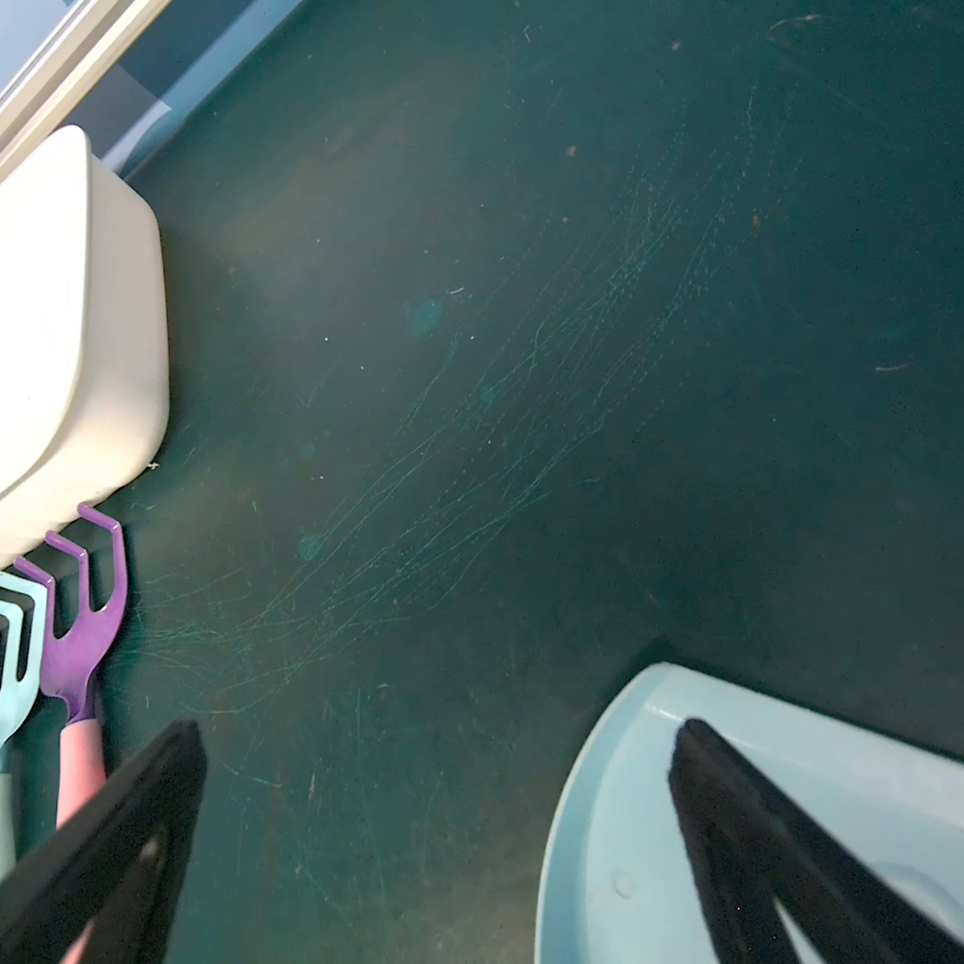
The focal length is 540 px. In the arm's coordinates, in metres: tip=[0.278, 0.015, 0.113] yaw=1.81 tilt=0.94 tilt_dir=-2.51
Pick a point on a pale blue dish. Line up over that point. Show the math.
Pale blue dish: pixel (614, 791)
Where the gripper would land: (571, 738)
Offset right in the image ~ 0.013 m
Offset up in the image ~ -0.014 m
Image right, in the arm's axes = (cos(yaw), sin(yaw)) = (cos(1.81), sin(1.81)) = (-0.237, 0.972)
Image up, in the arm's axes = (-sin(yaw), cos(yaw)) = (-0.972, -0.237)
Move = offset right * image right + offset up * image up = 0.013 * (-0.237, 0.972) + (-0.014) * (-0.972, -0.237) = (0.011, 0.016) m
Target = tip + move = (0.278, 0.015) + (0.011, 0.016) = (0.289, 0.031) m
Distance to move = sqrt(0.011**2 + 0.016**2) = 0.019 m
Lined up to begin with (within 0.02 m)? 0.019 < 0.02, so yes
